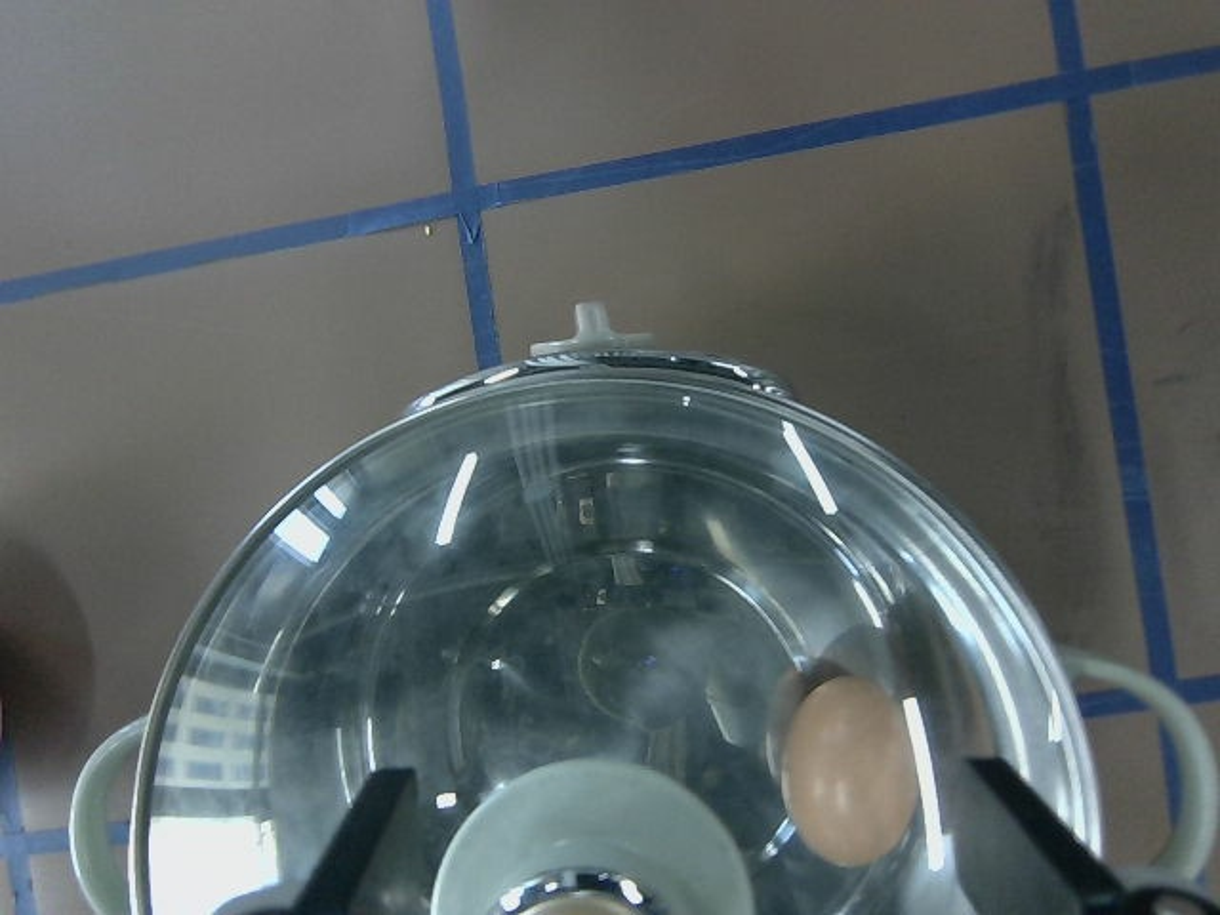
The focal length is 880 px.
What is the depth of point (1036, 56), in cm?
34.1
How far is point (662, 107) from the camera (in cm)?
35.4
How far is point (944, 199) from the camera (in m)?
0.344
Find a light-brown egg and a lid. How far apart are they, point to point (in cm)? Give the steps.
Light-brown egg: pixel (849, 780), depth ≈ 27.5 cm
Lid: pixel (633, 563), depth ≈ 31.3 cm
Gap across the image ≈ 9.2 cm
Depth gap = 31.3 − 27.5 = 3.8 cm
Total distance = √(gap across the image² + depth gap²) = √(9.2² + 3.8²) = 10.0 cm
